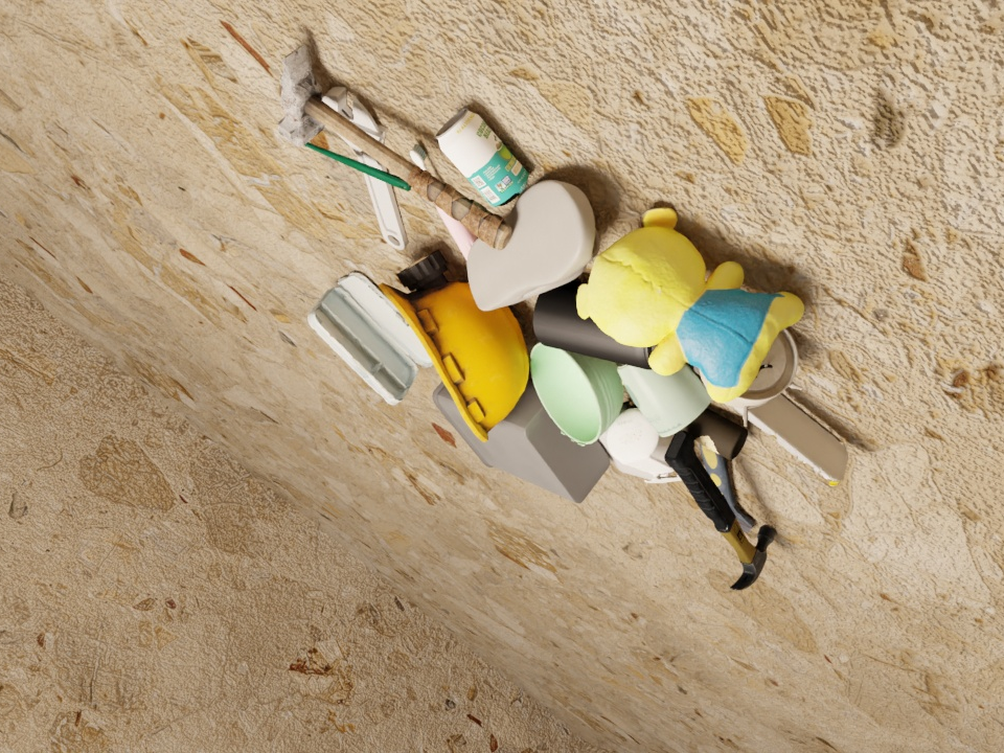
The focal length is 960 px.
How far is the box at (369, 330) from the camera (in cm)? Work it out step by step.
Opposite edges: (326, 291), (414, 380)
True size across the view ≈ 19.8 cm
Size in pixels = √((414 - 326)² + (380 - 291)²) = 125 px
Distance from the camera = focal length · true size / size in pixels = 960 · 19.8 / 125 = 152.1 cm
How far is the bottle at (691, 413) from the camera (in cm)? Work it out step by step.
Opposite edges: (643, 369), (728, 460)
True size across the view ≈ 16.4 cm
Size in pixels = √((728 - 643)² + (460 - 369)²) = 125 px
Distance from the camera = focal length · true size / size in pixels = 960 · 16.4 / 125 = 126.0 cm
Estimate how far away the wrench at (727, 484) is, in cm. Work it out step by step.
Opposite edges: (701, 436), (755, 526)
True size across the view ≈ 15.2 cm
Size in pixels = √((755 - 701)² + (526 - 436)²) = 105 px
Distance from the camera = focal length · true size / size in pixels = 960 · 15.2 / 105 = 139.0 cm
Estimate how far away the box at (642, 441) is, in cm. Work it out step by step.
Opposite edges: (610, 425), (678, 480)
True size across the view ≈ 12.2 cm
Size in pixels = √((678 - 610)² + (480 - 425)²) = 87 px
Distance from the camera = focal length · true size / size in pixels = 960 · 12.2 / 87 = 134.6 cm
